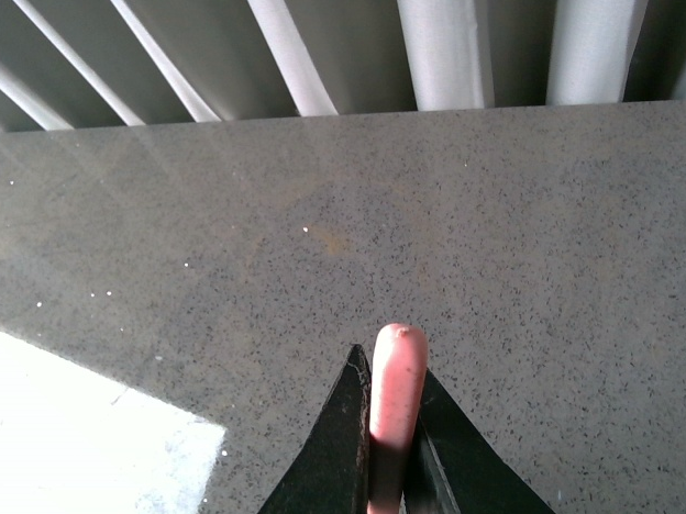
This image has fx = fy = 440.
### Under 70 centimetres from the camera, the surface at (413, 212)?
Yep.

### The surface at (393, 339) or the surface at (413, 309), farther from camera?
surface at (413, 309)

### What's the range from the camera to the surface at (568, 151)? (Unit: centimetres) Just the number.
36.6

